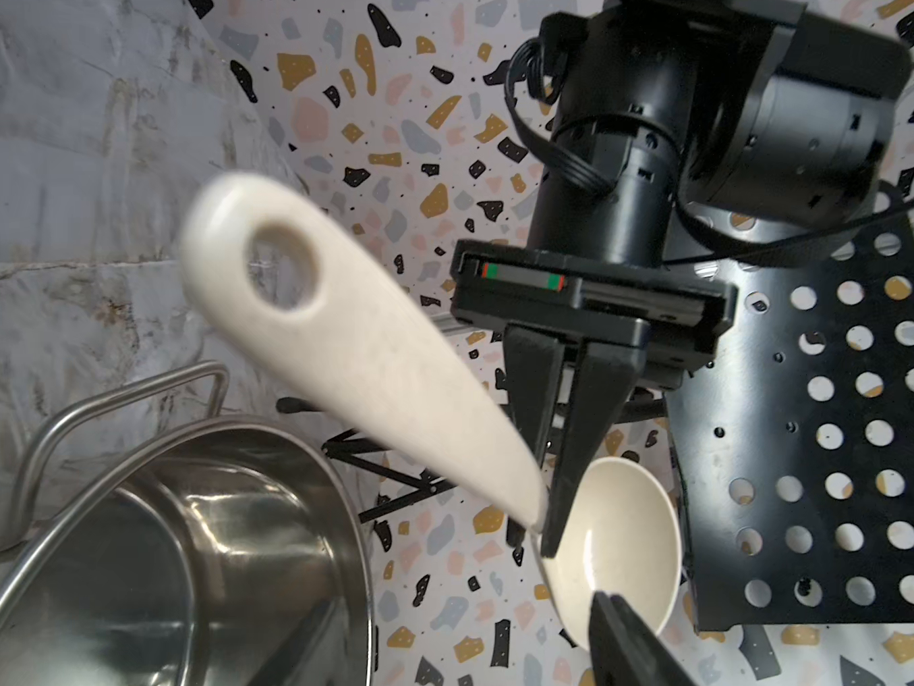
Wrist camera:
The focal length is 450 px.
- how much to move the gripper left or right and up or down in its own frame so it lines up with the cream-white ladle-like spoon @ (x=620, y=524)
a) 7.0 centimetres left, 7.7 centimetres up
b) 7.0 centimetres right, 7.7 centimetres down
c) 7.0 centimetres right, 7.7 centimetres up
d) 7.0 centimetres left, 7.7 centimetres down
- b) 7.0 centimetres right, 7.7 centimetres down
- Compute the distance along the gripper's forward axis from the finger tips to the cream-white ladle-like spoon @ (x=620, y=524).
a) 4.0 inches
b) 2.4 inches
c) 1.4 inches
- a) 4.0 inches
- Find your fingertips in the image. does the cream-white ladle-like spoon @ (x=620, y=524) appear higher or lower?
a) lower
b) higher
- b) higher
